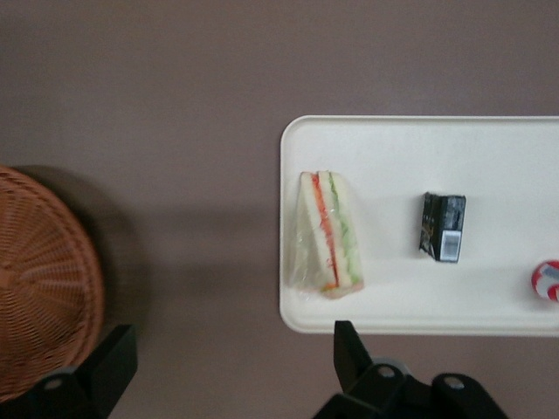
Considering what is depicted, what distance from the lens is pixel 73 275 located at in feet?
1.39

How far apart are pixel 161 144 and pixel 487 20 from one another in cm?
40.2

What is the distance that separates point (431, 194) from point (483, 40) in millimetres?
184

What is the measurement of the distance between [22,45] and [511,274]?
2.137 ft

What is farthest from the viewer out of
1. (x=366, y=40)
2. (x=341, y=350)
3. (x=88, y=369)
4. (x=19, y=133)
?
(x=19, y=133)

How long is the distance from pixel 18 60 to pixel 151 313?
347 mm

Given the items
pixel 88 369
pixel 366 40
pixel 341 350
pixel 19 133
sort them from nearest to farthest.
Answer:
pixel 88 369
pixel 341 350
pixel 366 40
pixel 19 133

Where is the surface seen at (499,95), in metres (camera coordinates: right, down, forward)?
(0.251, -0.137, 0.388)

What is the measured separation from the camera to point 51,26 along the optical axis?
1.305 ft

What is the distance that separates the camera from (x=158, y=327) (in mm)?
443

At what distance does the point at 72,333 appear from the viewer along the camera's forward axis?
0.42 m

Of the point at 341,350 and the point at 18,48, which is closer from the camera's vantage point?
the point at 341,350

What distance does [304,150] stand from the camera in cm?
40.4

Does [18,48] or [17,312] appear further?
[17,312]

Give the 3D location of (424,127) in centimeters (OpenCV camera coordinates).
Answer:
(16.6, -10.2, 39.5)

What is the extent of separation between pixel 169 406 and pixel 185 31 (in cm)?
48.1

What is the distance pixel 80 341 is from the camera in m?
0.41

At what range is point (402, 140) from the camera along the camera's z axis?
39.8cm

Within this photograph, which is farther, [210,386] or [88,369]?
[210,386]

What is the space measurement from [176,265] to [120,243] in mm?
78

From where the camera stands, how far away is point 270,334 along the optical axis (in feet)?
1.44

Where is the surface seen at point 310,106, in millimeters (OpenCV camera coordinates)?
(34, -127, 399)

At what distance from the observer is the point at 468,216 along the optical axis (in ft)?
1.33
